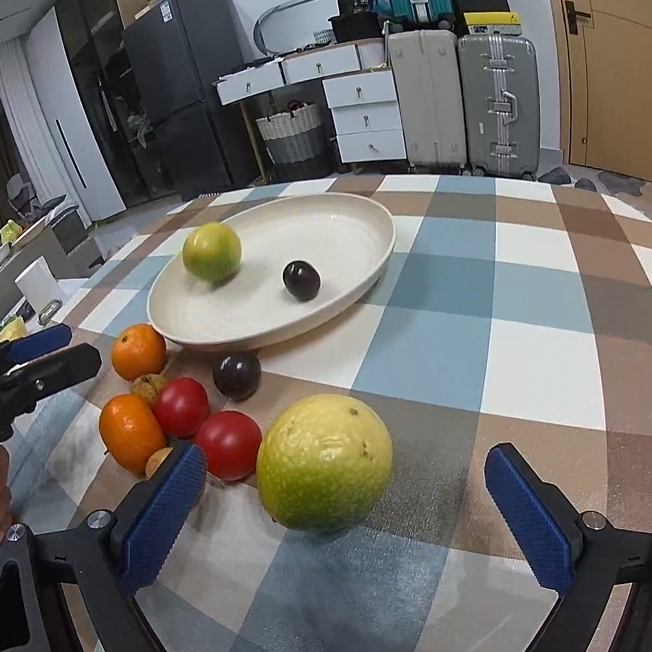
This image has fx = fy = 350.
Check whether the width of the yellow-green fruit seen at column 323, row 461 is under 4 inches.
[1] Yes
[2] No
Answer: 1
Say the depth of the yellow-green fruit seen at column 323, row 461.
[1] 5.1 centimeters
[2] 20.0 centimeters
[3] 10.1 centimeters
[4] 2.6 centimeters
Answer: 3
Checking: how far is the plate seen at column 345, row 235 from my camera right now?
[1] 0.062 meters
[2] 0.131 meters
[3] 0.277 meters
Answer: 3
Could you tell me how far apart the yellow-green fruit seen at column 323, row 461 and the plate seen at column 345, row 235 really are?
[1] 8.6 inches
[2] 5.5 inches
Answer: 1
